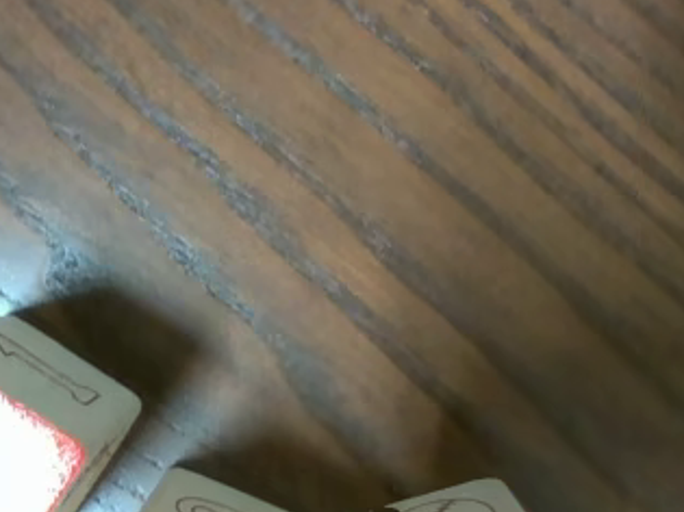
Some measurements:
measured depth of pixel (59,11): 12.4 cm
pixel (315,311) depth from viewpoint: 12.6 cm
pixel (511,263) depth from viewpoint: 12.6 cm
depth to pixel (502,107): 12.6 cm
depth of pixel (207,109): 12.5 cm
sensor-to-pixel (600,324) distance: 12.7 cm
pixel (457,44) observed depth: 12.6 cm
